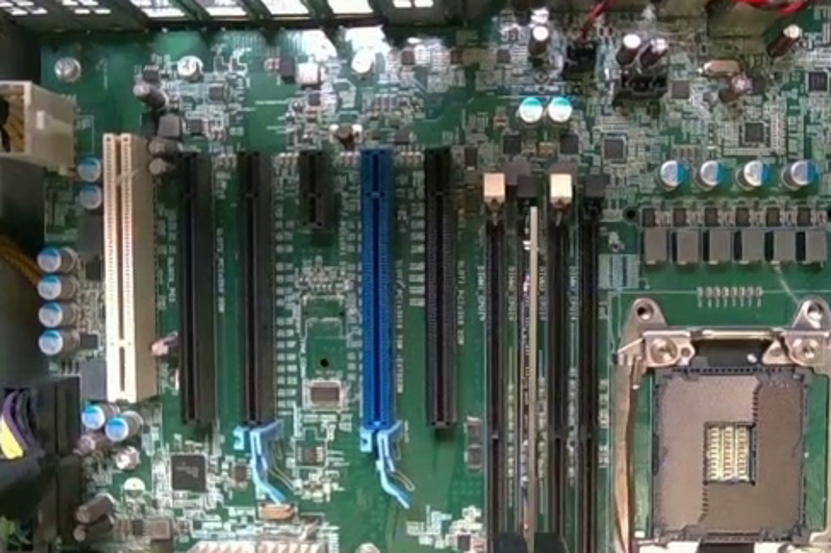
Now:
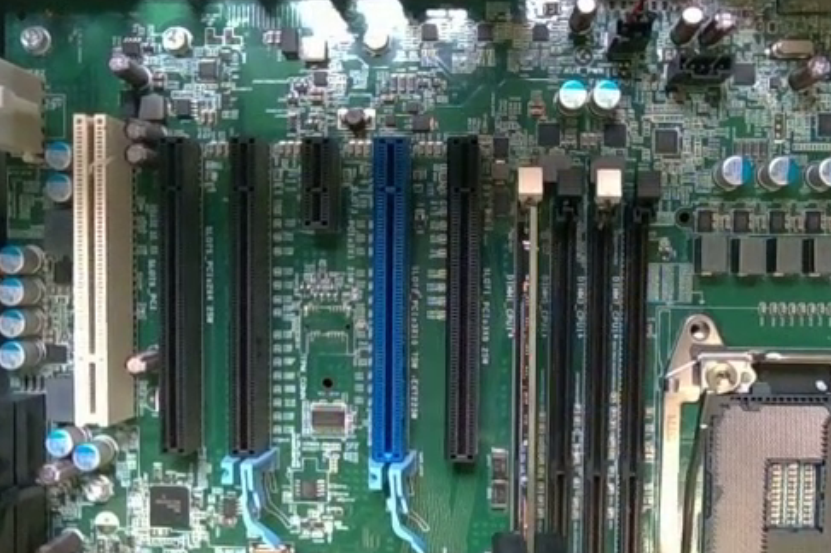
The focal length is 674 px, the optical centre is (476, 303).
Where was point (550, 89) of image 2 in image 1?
[512, 105]
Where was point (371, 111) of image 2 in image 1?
[358, 127]
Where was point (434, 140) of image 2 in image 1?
[413, 151]
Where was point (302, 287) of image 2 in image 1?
[301, 280]
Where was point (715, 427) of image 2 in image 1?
[660, 395]
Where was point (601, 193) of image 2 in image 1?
[554, 195]
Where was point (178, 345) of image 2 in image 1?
[194, 331]
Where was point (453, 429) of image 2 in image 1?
[432, 400]
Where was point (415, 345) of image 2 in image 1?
[399, 329]
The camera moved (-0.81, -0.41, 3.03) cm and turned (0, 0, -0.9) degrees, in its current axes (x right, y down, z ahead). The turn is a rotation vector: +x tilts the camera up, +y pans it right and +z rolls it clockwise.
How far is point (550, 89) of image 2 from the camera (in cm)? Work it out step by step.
In image 1: (512, 105)
Lens distortion: small
Corrected for the turn = (512, 105) rotated by (0, 0, 0.9) degrees = (515, 106)
Shift in x = 515 - 550 = -35 px
Pixels from centre = 515 - 476 = 39 px
Depth = (focal length * move right - pixels from centre * move ahead) / shift = (674 * (-0.81) - 39 * 3.03) / (-35) = (-545.94 - 118.17) / (-35) = -664.11 / (-35) = 19.0 cm
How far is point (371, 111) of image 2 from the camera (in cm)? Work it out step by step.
In image 1: (358, 127)
Lens distortion: small
Corrected for the turn = (358, 127) rotated by (0, 0, 0.9) degrees = (361, 125)
Shift in y = 125 - 111 = 14 px
Pixels from centre = 125 - 303 = -178 px
Depth = (focal length * move down - pixels from centre * move ahead) / shift = (674 * (-0.41) - (-178) * 3.03) / 14 = (-276.34 - (-539.34)) / 14 = 263 / 14 = 18.8 cm
